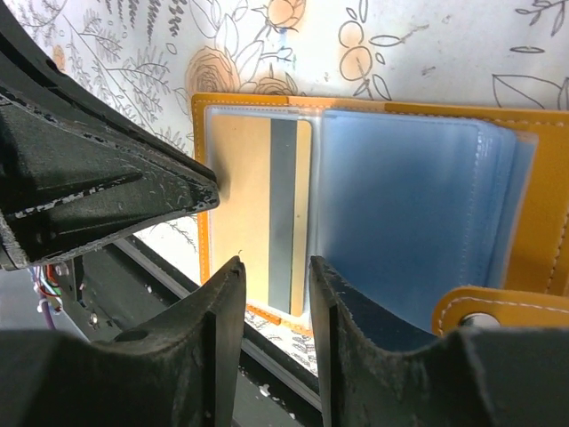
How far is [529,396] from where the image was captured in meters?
0.03

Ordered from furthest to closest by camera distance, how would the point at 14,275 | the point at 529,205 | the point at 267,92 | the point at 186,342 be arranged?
the point at 14,275 → the point at 267,92 → the point at 529,205 → the point at 186,342

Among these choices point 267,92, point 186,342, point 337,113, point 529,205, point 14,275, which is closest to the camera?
point 186,342

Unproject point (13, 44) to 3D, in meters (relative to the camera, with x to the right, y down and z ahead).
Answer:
(-0.095, -0.059, 0.133)

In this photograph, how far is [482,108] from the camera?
108 millimetres

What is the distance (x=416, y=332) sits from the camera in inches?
3.03

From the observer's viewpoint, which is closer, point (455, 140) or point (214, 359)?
point (214, 359)

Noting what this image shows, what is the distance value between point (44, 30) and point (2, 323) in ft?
1.89

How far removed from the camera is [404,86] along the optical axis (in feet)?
0.42

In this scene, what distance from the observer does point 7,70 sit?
0.398 feet

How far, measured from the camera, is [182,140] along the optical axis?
20.9 cm

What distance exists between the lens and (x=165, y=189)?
0.522 ft

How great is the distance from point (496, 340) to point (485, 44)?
0.341ft

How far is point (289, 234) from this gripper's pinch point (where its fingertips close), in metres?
0.01

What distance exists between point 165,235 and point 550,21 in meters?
0.21

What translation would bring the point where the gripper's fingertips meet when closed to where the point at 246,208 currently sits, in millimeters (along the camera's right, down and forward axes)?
(-14, -22, 20)

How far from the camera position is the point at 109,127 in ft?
0.47

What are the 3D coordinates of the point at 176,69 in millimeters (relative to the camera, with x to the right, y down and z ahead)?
(-56, -75, 199)

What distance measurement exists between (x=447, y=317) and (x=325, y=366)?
37 mm

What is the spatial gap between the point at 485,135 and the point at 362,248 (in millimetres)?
52

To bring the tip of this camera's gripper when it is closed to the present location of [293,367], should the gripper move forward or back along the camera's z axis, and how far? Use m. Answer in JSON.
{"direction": "forward", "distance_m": 0.052}

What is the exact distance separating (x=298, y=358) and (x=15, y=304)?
54.7cm

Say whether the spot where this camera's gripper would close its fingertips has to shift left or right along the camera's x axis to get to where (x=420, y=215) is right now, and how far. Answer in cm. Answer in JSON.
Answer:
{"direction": "right", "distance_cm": 4.3}

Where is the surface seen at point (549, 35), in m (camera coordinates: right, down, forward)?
(0.069, -0.046, 0.100)

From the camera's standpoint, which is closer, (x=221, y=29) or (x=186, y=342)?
(x=186, y=342)

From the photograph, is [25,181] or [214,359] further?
[25,181]

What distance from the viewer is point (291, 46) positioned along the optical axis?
0.15 metres
